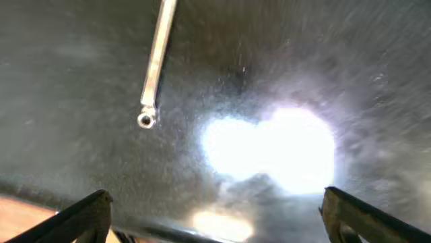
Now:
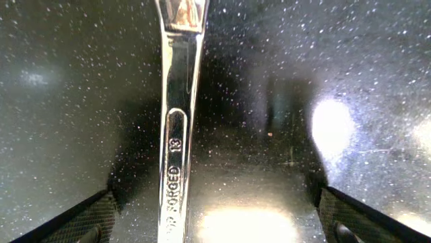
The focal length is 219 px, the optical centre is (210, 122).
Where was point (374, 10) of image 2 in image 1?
out of view
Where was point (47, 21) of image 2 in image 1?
out of view
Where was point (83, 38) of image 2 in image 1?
out of view
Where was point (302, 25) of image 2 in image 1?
out of view
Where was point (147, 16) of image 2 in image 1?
out of view
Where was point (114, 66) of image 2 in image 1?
out of view
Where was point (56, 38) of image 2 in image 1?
out of view
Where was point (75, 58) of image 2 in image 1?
out of view
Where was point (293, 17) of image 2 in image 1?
out of view
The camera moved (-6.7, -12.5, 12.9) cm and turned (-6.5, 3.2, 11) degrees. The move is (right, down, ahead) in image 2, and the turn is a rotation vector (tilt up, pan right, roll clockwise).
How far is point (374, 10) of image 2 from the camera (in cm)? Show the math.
Match in image 1: out of view, so can't triangulate
Estimated depth ≈ 7.5 cm
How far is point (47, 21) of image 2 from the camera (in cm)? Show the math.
Match in image 1: out of view, so can't triangulate
Estimated depth ≈ 7.7 cm
